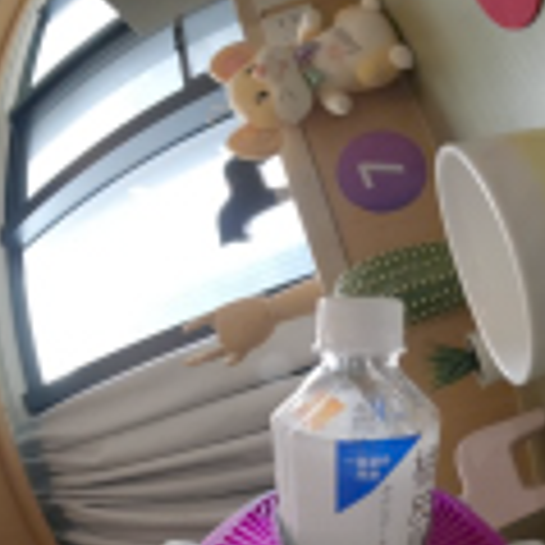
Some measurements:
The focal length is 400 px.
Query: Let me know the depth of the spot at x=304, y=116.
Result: 21.4 inches
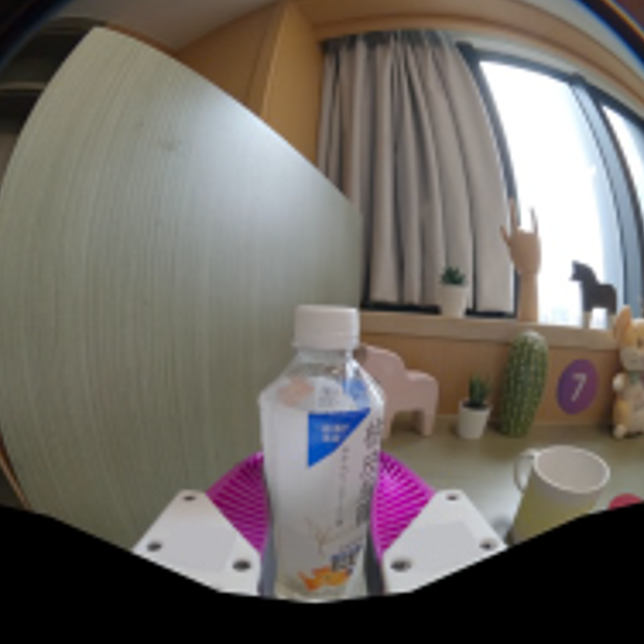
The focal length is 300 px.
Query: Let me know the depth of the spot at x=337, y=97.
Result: 38.8 inches
